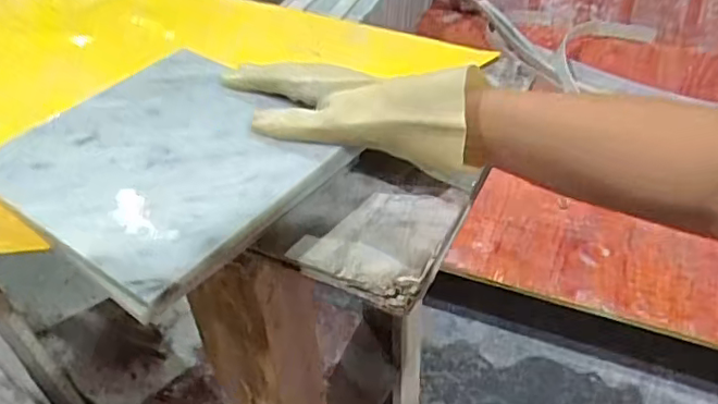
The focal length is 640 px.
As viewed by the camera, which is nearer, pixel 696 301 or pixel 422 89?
pixel 422 89

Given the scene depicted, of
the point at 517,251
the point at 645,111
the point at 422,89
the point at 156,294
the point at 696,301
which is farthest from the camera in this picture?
the point at 645,111

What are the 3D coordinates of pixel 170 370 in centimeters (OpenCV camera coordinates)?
(-27.5, 24.6, 92.4)

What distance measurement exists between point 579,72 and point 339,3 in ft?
2.092

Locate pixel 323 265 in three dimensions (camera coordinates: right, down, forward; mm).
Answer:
(-23, 42, 418)

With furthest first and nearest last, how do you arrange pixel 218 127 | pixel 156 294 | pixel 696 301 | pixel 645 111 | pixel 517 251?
pixel 645 111
pixel 517 251
pixel 696 301
pixel 218 127
pixel 156 294

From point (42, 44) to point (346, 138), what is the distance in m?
0.386

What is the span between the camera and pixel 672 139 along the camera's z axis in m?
1.602

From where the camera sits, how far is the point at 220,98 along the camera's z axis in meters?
0.494

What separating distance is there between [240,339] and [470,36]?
1.612 meters

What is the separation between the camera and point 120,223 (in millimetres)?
388

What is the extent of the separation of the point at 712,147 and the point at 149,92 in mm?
1556

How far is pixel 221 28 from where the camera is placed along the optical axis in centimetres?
64.0

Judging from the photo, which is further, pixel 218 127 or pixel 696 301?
pixel 696 301

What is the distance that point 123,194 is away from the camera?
40.8 centimetres

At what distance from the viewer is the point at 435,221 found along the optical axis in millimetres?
442

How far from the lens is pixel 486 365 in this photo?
1.259 meters

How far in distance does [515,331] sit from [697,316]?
359 millimetres

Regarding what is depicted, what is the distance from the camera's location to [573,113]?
1553mm

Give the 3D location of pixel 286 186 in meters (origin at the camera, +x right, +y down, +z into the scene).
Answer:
(-0.047, -0.010, 0.415)

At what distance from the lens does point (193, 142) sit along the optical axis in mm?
453

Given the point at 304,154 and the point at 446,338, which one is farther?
the point at 446,338

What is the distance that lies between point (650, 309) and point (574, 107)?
0.654 m
